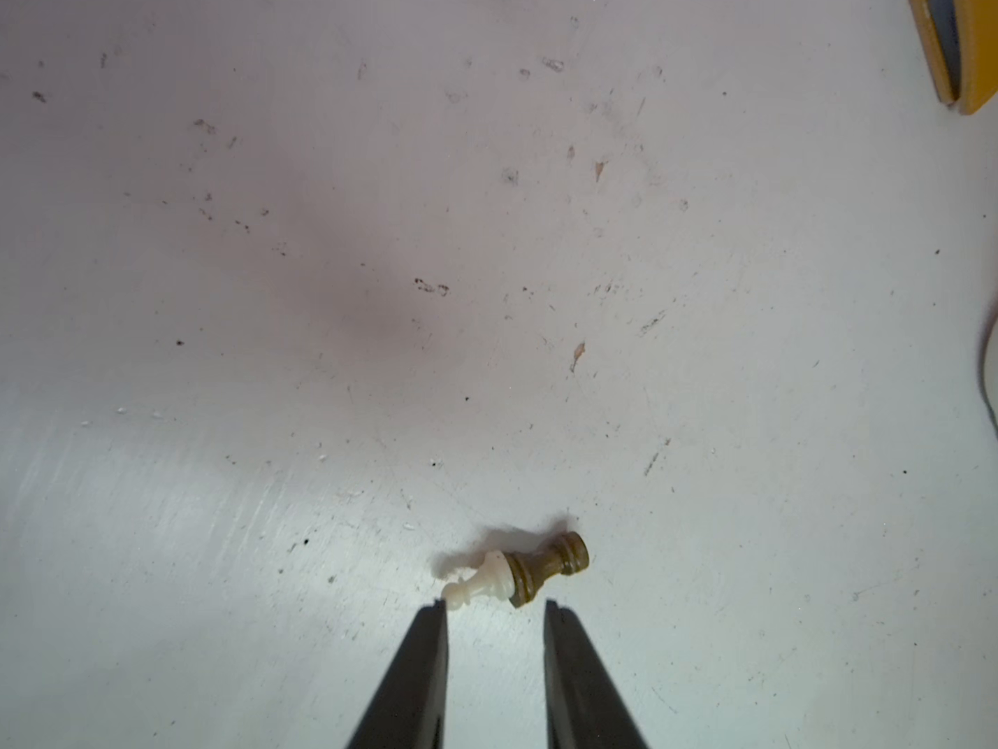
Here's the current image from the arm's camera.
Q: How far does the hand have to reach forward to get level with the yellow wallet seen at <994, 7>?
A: roughly 191 mm
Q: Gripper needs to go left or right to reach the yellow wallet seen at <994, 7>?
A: right
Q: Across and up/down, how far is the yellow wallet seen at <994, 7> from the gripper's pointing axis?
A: 224 mm right, then 129 mm up
